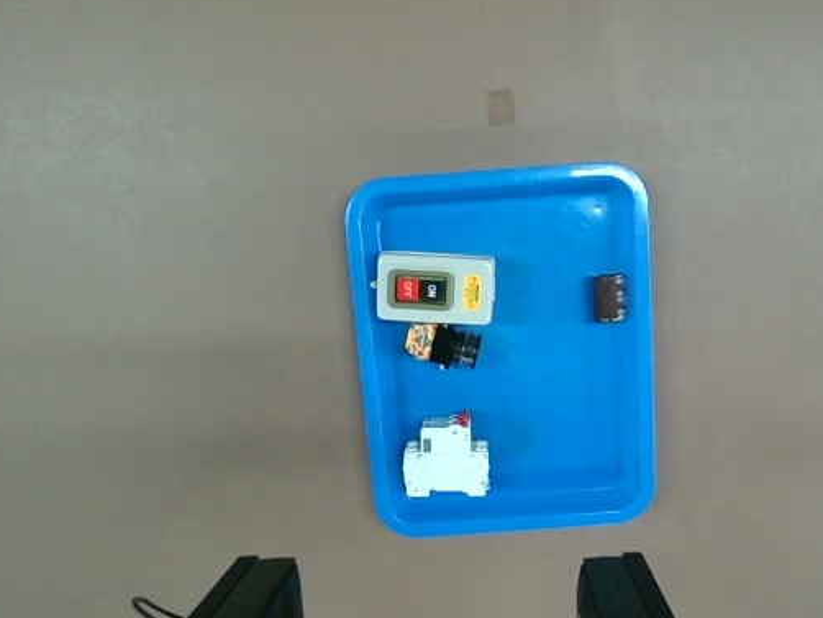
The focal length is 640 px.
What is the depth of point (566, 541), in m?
0.64
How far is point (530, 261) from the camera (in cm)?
58.5
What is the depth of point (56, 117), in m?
0.56
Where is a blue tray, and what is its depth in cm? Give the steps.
Position in the image: (558, 392)
Edges: (494, 171), (519, 528)
Size in pixels = √((519 − 494)² + (528 − 171)²) = 358 px
Real size ≈ 33.0 cm
Distance from the camera = focal length × real size / size in pixels = 640 × 33.0 / 358 = 59.0 cm
